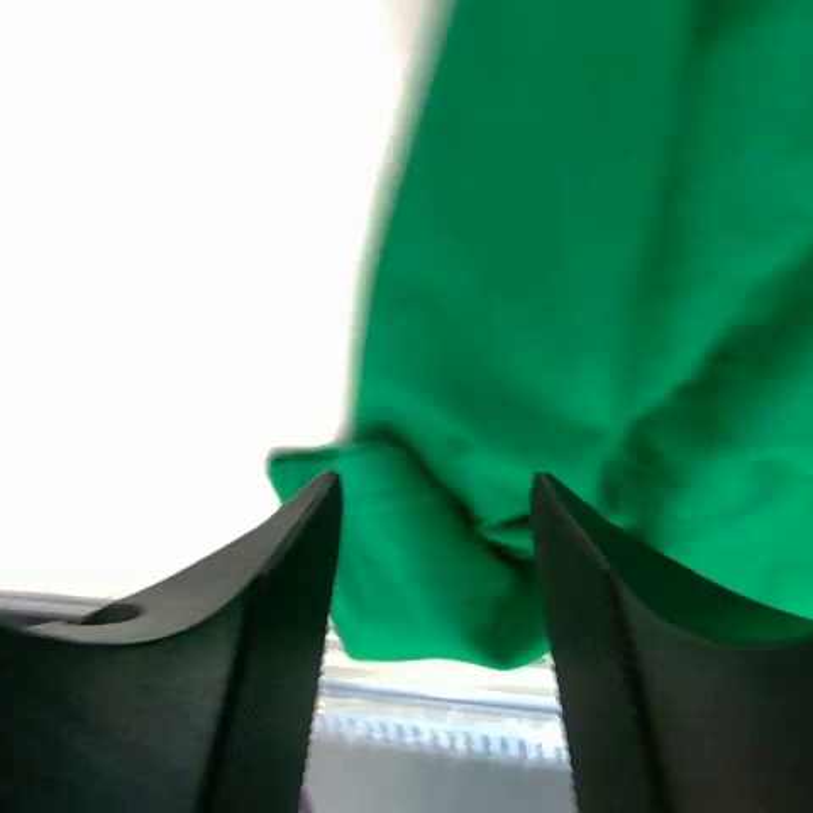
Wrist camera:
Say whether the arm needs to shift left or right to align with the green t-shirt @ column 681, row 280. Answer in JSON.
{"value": "right"}
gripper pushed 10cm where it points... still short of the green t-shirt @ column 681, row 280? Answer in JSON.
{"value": false}
